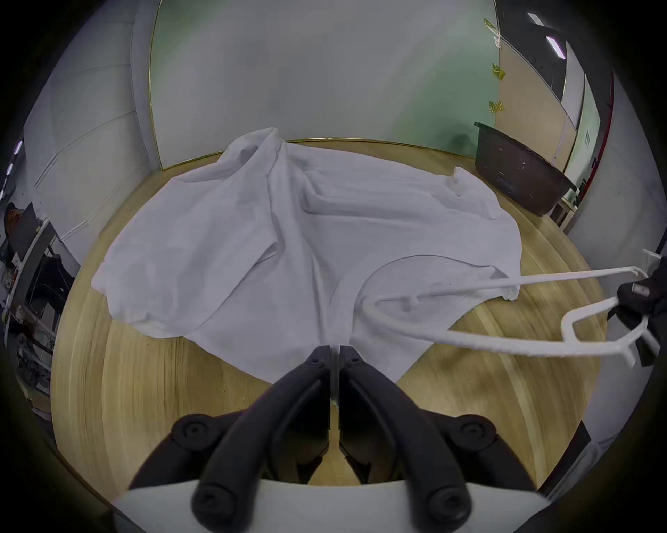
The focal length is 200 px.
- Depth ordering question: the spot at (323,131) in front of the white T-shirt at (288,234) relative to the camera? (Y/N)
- N
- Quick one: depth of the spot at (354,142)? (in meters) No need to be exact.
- 0.46 m
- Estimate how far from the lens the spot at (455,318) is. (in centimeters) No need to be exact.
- 16 cm
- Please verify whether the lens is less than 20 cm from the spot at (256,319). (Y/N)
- Y
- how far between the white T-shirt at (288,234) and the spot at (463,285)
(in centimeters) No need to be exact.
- 18 cm
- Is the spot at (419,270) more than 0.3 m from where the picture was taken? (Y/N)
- N
